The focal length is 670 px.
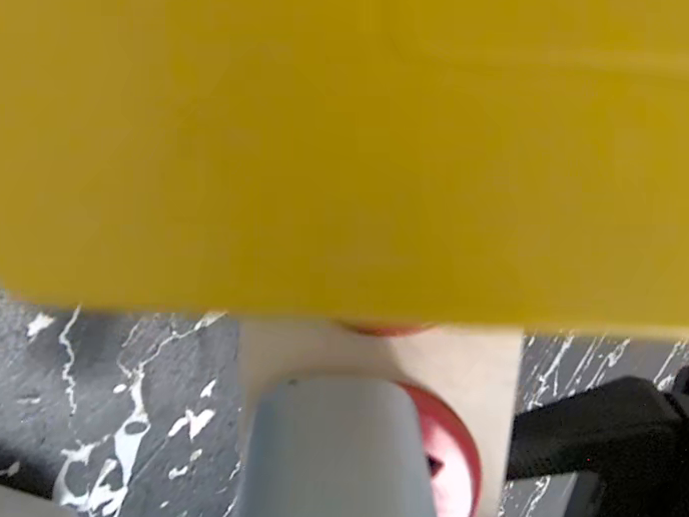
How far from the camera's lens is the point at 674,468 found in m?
0.15

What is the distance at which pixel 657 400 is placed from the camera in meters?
0.16

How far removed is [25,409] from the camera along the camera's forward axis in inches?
6.83

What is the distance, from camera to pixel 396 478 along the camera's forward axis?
0.280 ft

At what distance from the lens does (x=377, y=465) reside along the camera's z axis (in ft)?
0.28

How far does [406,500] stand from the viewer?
0.272 ft

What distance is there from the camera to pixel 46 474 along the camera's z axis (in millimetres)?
188

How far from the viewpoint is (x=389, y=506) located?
0.264 ft

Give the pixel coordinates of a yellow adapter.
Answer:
(436,32)
